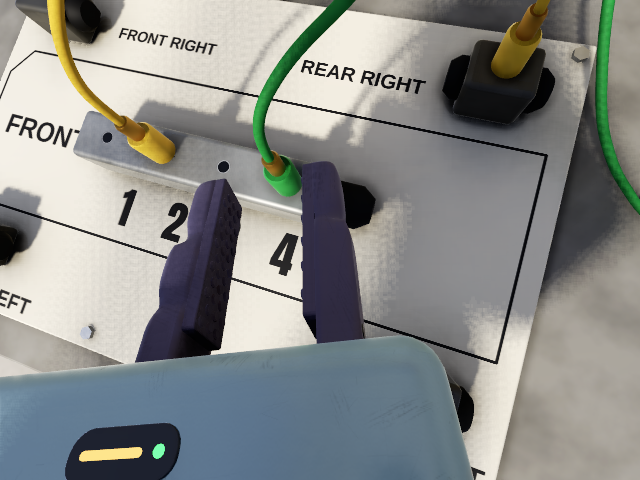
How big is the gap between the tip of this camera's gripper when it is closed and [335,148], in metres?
0.13

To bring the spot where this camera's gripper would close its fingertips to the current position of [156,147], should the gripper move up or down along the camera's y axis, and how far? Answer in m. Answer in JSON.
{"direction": "up", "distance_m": 0.035}

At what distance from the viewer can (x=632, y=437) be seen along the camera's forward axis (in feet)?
0.67

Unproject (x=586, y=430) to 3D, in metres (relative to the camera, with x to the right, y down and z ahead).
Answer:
(0.166, 0.119, 0.207)

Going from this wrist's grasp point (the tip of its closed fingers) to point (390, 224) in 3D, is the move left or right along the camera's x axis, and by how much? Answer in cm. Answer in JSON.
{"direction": "right", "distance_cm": 5.3}

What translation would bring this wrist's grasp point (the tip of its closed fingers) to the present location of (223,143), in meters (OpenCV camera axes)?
(-0.056, -0.041, 0.095)

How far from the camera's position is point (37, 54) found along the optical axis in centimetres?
29.2

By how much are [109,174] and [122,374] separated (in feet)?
0.83

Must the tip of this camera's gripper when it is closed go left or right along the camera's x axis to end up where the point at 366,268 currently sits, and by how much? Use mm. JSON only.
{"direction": "right", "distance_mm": 36}

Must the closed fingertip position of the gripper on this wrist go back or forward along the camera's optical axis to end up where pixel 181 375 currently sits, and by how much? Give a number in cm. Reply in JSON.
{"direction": "back", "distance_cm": 5.8}

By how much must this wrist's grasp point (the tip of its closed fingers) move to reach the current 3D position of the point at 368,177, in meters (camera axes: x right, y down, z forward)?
(0.039, -0.023, 0.114)

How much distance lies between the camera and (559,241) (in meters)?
0.22

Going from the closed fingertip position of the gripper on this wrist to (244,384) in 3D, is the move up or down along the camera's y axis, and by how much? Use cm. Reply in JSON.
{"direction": "down", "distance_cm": 4.5}

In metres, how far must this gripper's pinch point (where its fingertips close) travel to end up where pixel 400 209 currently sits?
0.12

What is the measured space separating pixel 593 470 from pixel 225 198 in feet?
0.88

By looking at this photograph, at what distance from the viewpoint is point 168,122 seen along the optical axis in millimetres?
262

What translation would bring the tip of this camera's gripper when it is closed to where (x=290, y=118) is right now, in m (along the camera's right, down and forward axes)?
(-0.017, -0.070, 0.129)

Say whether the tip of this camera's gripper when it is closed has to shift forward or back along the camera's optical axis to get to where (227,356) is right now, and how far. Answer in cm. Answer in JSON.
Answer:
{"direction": "back", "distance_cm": 5.5}

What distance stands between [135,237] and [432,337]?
0.23 m

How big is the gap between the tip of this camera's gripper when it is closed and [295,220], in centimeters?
11.2
